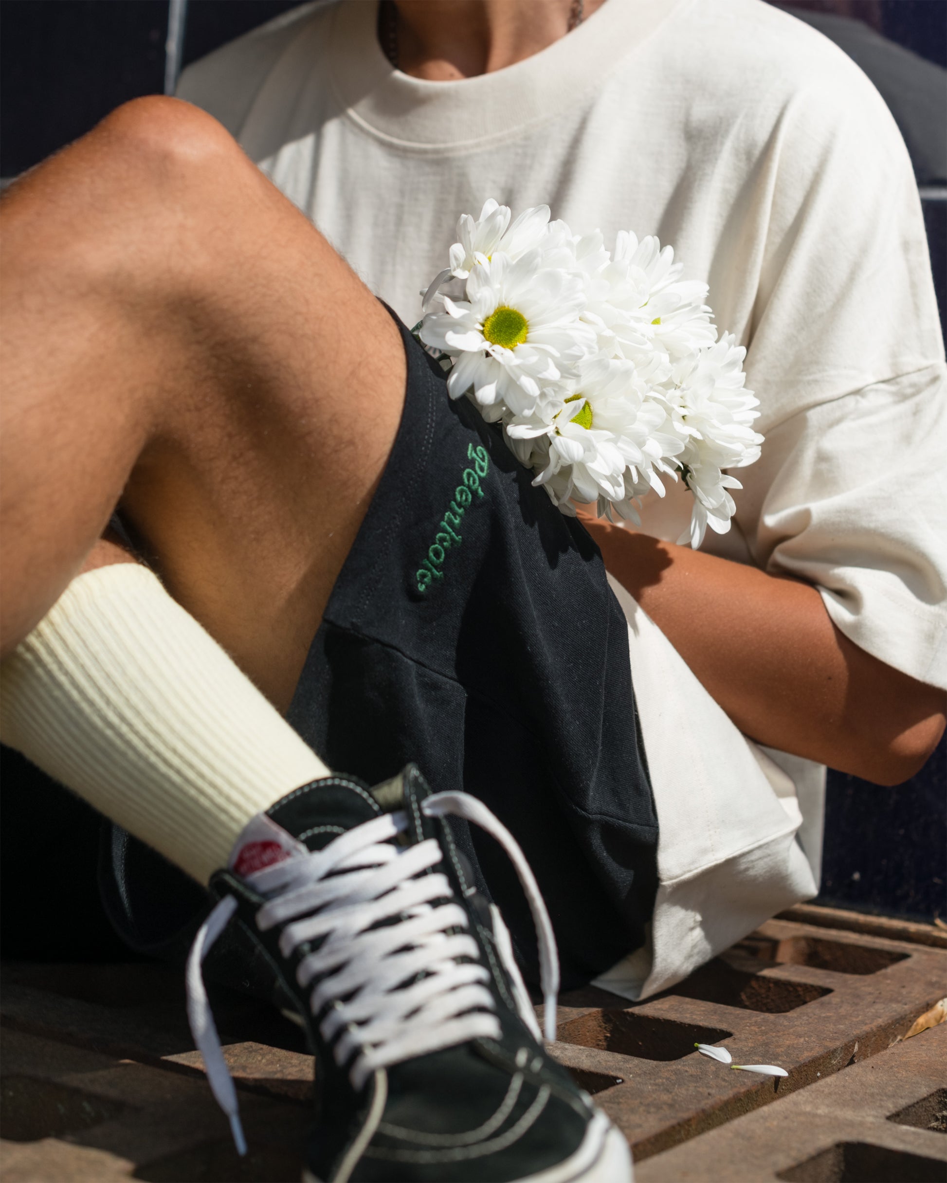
Tell me if the black shorts at column 468, row 691 is farther away than the shoe tongue. Answer yes or no. Yes.
What's the z-distance of the bouquet of white daisies from the camera? 973 mm.
Let me know the depth of the spot at column 242, row 400. 931 mm.
